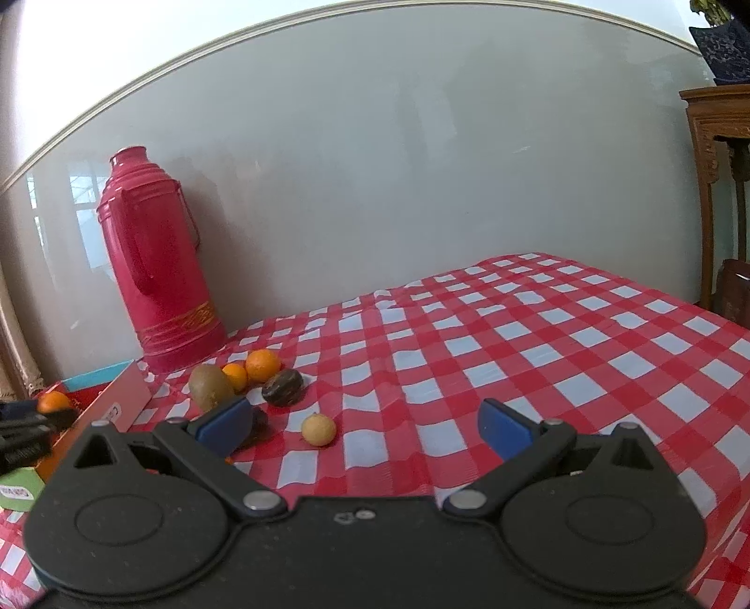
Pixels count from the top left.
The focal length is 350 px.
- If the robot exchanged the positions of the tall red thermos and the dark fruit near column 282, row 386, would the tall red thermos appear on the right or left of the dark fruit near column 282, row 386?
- right
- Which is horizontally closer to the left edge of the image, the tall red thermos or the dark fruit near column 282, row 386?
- the tall red thermos
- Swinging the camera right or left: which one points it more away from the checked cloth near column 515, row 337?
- left
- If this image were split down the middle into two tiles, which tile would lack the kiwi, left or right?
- right
